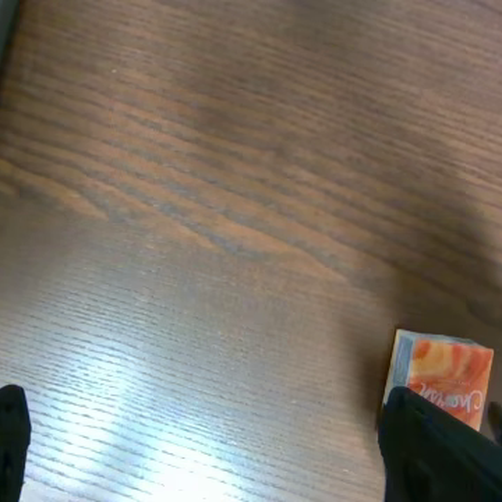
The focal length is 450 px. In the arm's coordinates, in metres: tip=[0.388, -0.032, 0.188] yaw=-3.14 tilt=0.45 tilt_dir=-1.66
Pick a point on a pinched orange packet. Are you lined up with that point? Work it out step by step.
Pinched orange packet: pixel (441, 364)
Where the gripper would land: (185, 301)
Offset right in the picture ≈ 0.153 m
Offset up in the picture ≈ -0.032 m
Picture right, in the arm's axes = (cos(yaw), sin(yaw)) = (cos(-3.14), sin(-3.14)) = (-1.000, -0.002)
Picture up, in the arm's axes = (-sin(yaw), cos(yaw)) = (0.002, -1.000)
Move = offset right * picture right + offset up * picture up = 0.153 * (-1.000, -0.002) + (-0.032) * (0.002, -1.000) = (-0.153, 0.032) m
Goal = tip + move = (0.388, -0.032) + (-0.153, 0.032) = (0.235, 0.000) m
Length of the move = sqrt((-0.153)^2 + 0.032^2) = 0.156 m
Lined up (within 0.02 m)? 0.156 >= 0.02, so no
